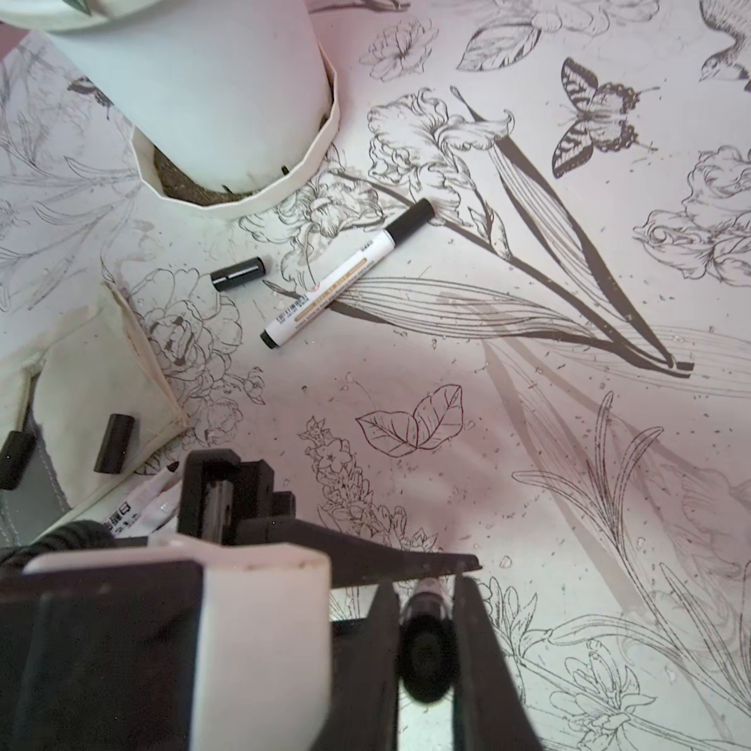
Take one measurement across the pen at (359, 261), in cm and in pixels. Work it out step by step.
Actual span ≈ 13.8 cm
Edge pixels: (264, 342), (430, 203)
Span in pixels = sqrt((430 - 264)^2 + (342 - 203)^2) = 217 px
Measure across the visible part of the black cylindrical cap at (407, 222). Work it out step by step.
Actual span ≈ 3.4 cm
Edge pixels: (390, 236), (431, 204)
Span in pixels = sqrt((431 - 390)^2 + (236 - 204)^2) = 52 px
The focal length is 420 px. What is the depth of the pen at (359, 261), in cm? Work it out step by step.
Depth = focal length * actual span / span in pixels = 420 * 13.8 / 217 = 26.7 cm
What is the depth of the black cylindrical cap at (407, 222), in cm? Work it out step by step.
Depth = focal length * actual span / span in pixels = 420 * 3.4 / 52 = 27.5 cm
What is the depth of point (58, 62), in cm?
39.8
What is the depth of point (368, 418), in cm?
25.7
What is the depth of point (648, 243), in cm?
26.3
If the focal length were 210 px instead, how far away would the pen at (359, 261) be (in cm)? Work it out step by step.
Depth = focal length * actual span / span in pixels = 210 * 13.8 / 217 = 13.4 cm
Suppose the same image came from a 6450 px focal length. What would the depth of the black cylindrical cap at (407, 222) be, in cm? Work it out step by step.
Depth = focal length * actual span / span in pixels = 6450 * 3.4 / 52 = 421.7 cm
